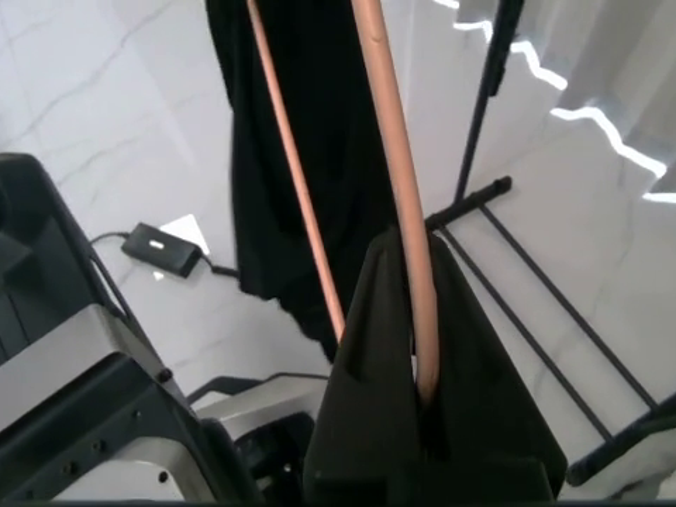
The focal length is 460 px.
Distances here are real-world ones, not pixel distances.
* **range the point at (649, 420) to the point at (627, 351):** 17.0 cm
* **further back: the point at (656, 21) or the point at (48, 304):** the point at (656, 21)
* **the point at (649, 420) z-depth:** 100.1 cm
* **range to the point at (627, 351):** 109.6 cm
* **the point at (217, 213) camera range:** 136.4 cm
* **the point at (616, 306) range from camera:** 115.2 cm
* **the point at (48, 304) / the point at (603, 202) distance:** 137.7 cm
